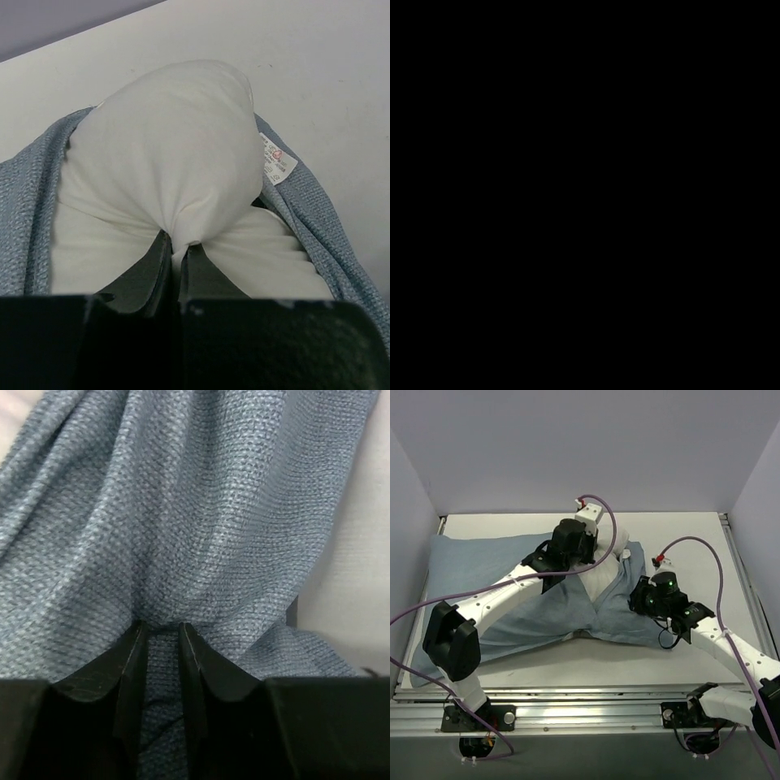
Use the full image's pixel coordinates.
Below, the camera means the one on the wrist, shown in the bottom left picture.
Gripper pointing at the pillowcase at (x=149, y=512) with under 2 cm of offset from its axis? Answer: no
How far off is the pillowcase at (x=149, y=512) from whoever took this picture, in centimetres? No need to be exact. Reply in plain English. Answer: The pillowcase at (x=149, y=512) sits about 13 cm away.
